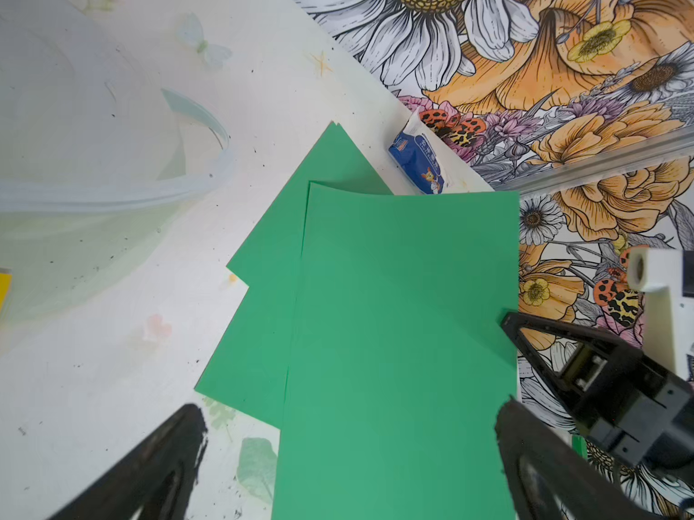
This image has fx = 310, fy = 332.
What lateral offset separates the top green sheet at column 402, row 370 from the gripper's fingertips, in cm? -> Right by 4.2cm.
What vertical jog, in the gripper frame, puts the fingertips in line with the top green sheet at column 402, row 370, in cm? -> Down by 12.5cm.
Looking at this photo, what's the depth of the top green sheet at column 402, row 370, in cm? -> Approximately 27.3cm.
